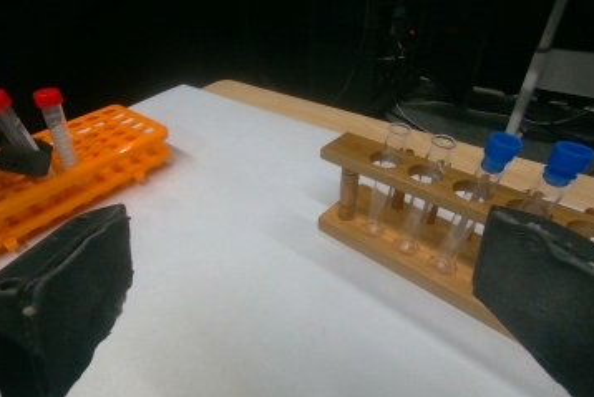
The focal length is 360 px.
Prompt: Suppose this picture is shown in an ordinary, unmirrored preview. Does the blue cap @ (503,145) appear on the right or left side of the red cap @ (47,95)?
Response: right

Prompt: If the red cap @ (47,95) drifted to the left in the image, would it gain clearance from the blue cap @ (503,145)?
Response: yes

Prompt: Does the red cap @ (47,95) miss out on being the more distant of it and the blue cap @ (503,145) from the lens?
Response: no

